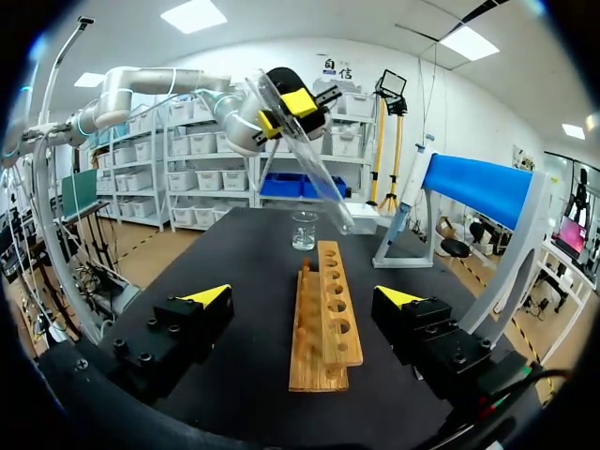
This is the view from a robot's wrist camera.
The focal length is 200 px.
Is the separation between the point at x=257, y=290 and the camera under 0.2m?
Nope.
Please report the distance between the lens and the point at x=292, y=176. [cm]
230.5cm.
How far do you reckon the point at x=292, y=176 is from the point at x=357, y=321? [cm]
214.9cm.
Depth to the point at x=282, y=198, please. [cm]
195.3cm.
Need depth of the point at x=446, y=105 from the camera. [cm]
193.0cm.
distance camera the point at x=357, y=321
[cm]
27.6cm.
